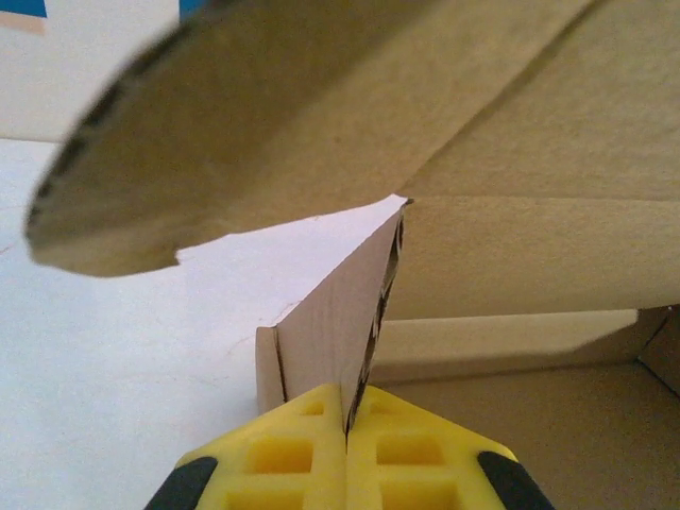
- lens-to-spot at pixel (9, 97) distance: 443 millimeters.
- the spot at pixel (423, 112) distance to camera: 62 millimeters.
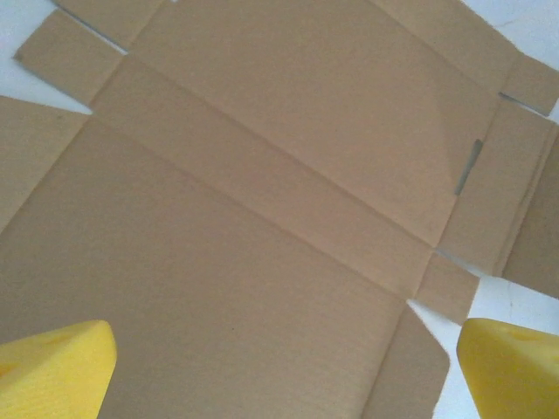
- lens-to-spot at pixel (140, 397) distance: 213 millimeters.
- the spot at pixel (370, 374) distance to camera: 261 millimeters.
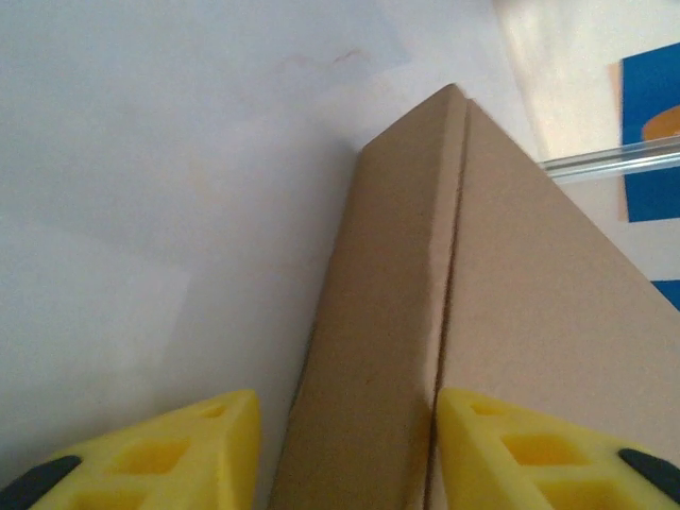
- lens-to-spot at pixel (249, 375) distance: 113 millimeters.
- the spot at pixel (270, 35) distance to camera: 134 millimeters.
